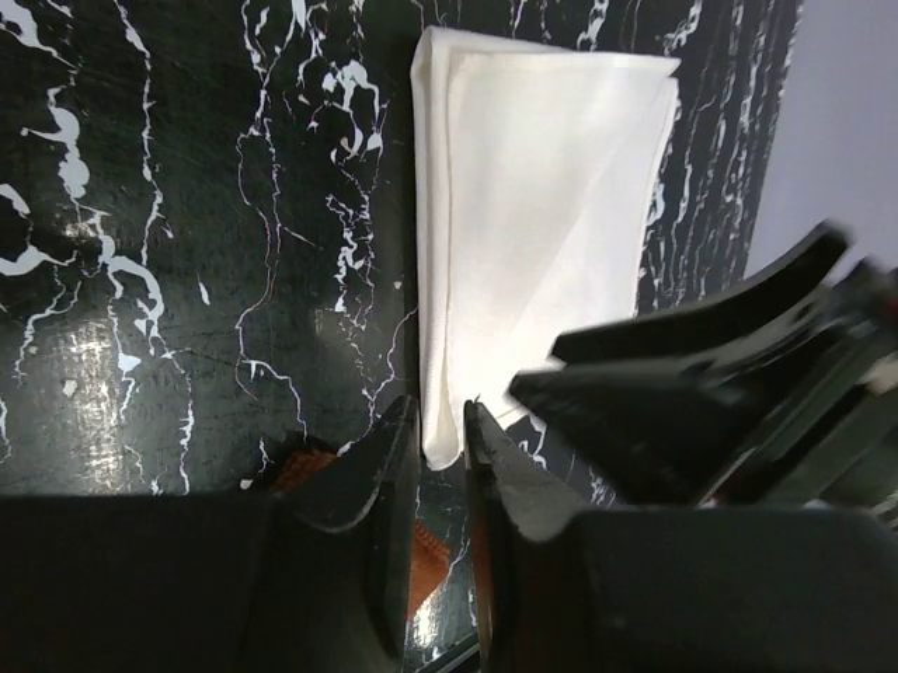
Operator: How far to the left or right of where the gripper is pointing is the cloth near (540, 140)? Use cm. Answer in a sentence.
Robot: In the left-right direction, the cloth near (540, 140) is displaced from the claw by 5.6 centimetres right.
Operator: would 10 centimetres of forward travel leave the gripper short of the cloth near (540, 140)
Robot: Yes.
